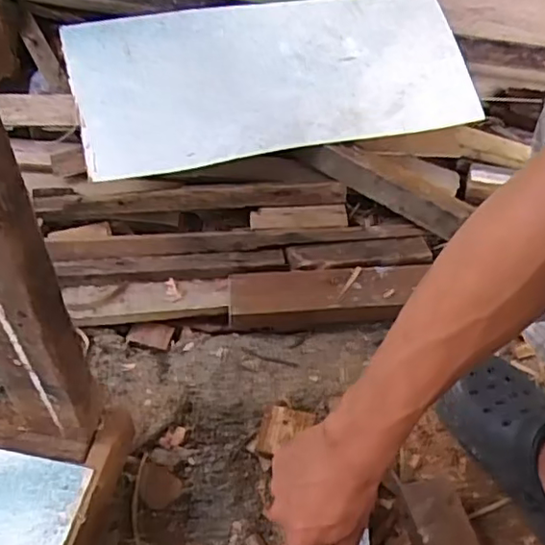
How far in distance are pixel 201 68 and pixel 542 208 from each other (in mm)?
692

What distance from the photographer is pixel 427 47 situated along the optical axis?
0.986 metres

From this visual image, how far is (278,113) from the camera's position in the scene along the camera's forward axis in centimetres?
90.3

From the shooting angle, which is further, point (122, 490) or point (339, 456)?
point (122, 490)

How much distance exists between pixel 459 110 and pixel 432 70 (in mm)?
81

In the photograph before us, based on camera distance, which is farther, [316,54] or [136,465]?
[316,54]

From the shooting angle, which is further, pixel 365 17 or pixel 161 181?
pixel 365 17

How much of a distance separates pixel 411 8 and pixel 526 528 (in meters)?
0.802

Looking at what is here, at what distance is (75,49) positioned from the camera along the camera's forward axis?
0.887 m

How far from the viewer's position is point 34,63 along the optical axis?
1001 mm

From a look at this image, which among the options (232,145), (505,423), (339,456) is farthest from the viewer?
(232,145)

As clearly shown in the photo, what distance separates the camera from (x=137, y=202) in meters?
0.878

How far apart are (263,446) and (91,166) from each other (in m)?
0.436

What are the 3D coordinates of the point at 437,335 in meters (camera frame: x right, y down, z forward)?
(0.103, 0.039, 0.378)

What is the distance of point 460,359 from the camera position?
0.378 m

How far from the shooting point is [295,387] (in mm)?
778

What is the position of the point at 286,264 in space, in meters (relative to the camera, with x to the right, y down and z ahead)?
(0.021, -0.011, 0.846)

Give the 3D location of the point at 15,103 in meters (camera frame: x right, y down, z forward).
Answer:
(-0.373, -0.248, 0.930)

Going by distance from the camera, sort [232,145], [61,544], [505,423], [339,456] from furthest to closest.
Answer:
[232,145] → [505,423] → [61,544] → [339,456]

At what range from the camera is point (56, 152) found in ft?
3.118

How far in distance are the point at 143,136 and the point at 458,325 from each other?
635 mm

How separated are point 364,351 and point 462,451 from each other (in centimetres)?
17.2

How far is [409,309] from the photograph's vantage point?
39.2 centimetres
